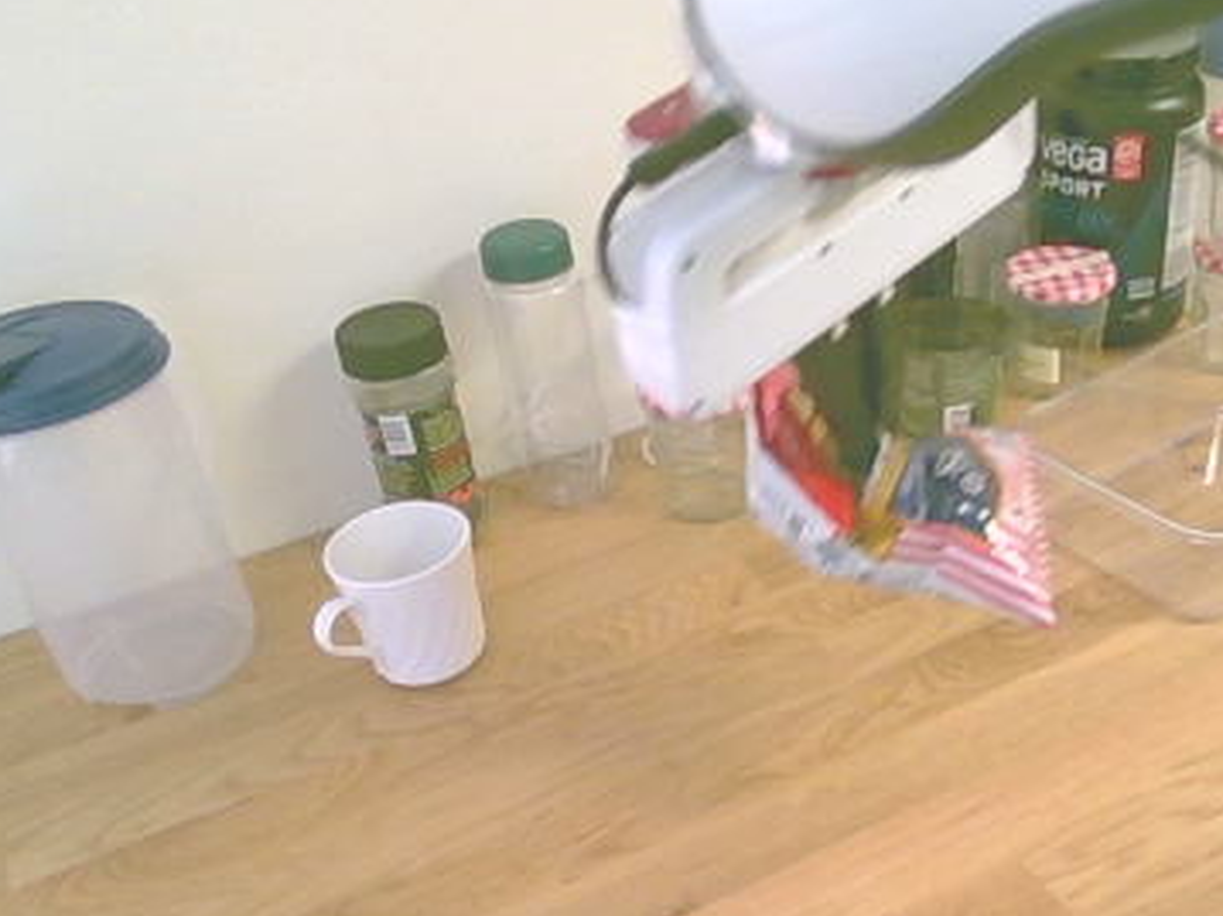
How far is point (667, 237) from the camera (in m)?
0.453
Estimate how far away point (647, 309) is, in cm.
47.0
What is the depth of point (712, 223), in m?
0.458
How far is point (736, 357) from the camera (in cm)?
49.5
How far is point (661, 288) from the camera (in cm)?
45.9
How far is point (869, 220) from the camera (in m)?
0.512
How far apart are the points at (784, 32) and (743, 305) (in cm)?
17.4
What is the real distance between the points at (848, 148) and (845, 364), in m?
0.218
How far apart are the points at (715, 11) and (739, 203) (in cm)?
13.6
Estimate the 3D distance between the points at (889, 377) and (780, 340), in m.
0.085
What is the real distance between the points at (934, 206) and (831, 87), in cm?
22.2
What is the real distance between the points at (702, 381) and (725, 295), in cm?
3.2
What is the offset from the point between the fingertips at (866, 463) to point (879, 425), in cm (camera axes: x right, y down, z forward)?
0.5, -1.4, -2.6
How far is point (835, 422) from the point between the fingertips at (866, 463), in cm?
3.3
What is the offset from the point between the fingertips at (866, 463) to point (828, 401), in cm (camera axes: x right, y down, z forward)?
-1.8, -2.4, -3.6
